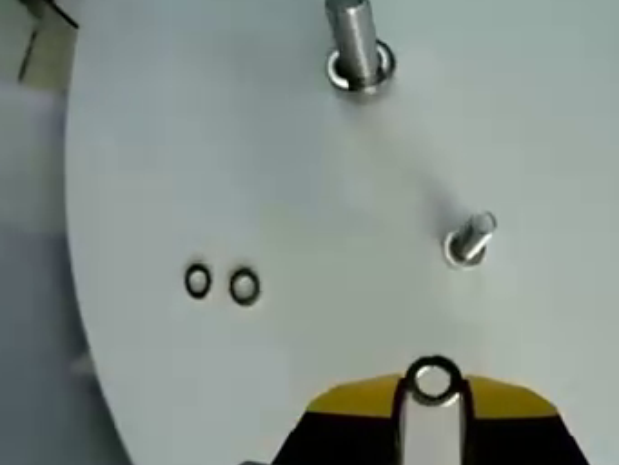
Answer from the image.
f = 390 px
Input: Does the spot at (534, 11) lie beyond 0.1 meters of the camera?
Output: yep
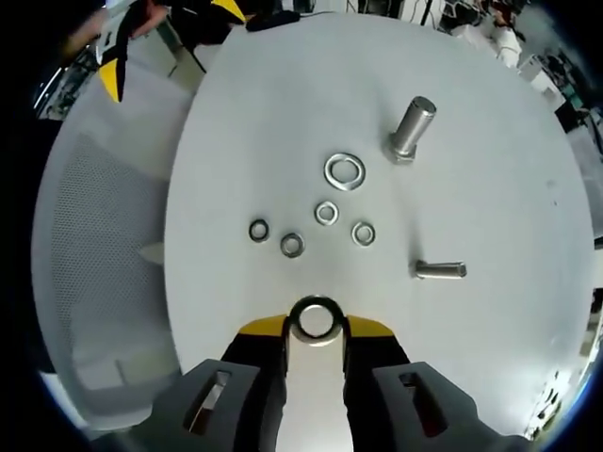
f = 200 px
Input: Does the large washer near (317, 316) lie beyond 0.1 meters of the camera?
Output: yep
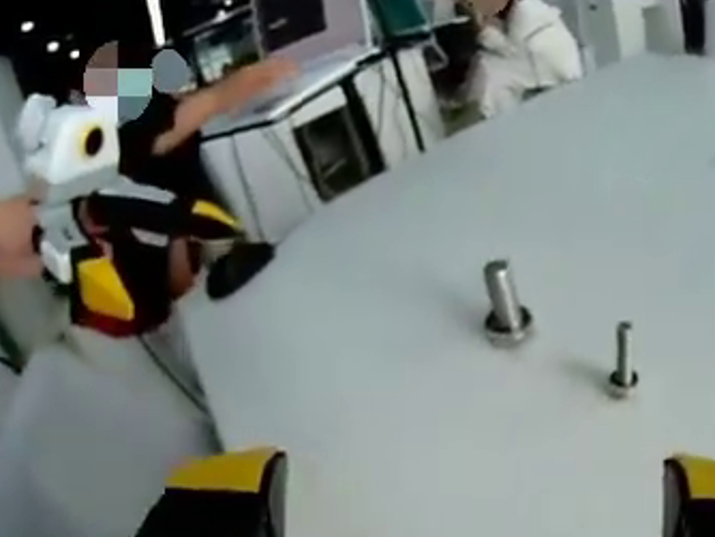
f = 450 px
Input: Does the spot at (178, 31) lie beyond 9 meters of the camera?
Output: nope
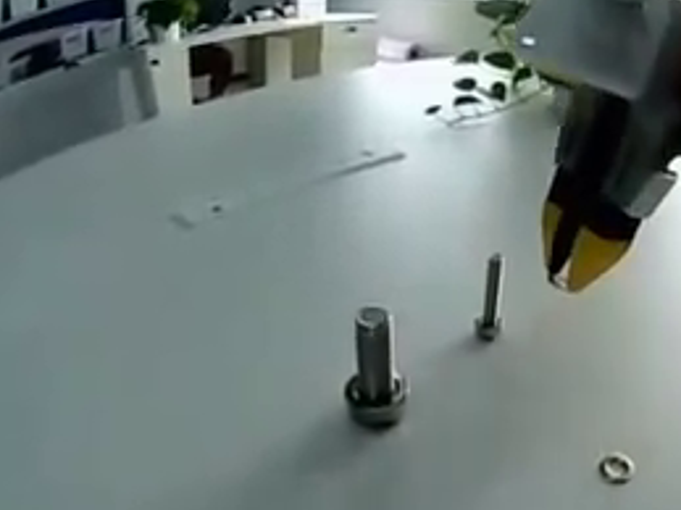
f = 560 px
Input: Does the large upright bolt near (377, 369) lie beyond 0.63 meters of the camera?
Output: nope
